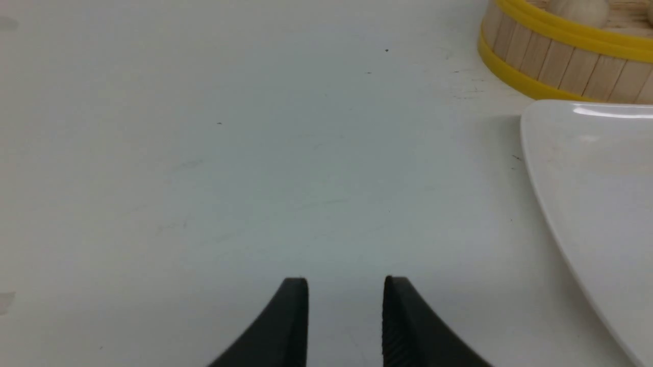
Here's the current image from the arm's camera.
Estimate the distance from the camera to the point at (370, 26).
18.9 inches
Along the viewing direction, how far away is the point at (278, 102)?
14.8 inches
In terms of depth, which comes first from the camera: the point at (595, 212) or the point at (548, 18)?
the point at (595, 212)
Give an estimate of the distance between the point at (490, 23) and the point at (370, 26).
4.9 inches
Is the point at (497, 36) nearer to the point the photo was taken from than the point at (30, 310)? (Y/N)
N
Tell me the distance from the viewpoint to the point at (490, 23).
16.0 inches
